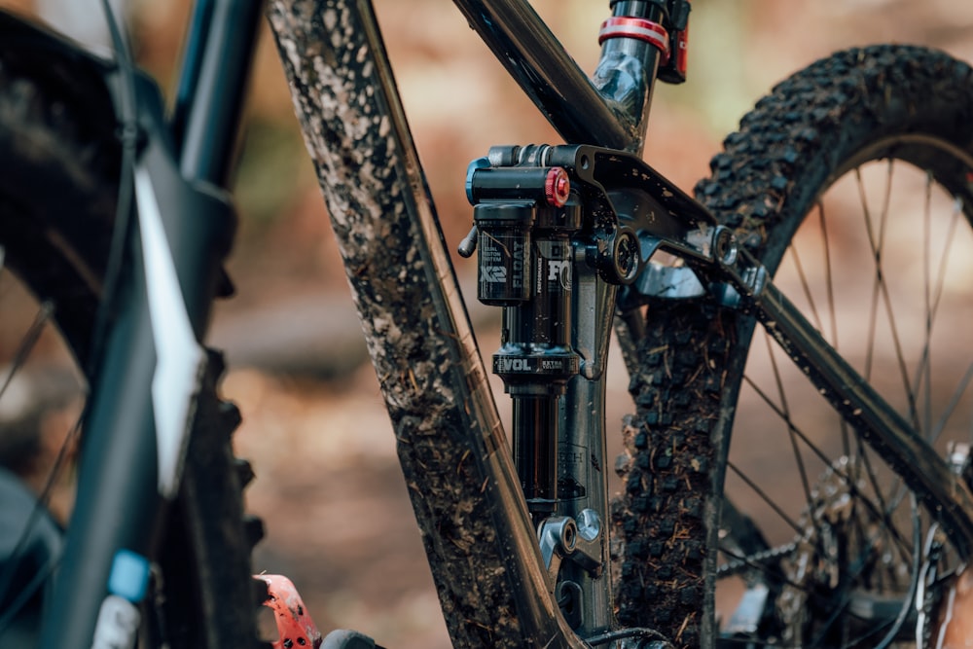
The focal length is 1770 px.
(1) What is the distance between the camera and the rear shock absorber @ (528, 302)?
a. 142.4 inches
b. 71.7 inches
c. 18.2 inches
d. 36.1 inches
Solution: d
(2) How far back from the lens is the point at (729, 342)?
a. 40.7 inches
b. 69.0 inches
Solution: a
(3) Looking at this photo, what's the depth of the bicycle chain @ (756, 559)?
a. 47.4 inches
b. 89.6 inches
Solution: a
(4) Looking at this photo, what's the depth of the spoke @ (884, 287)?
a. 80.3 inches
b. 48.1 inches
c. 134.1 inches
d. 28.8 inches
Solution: b
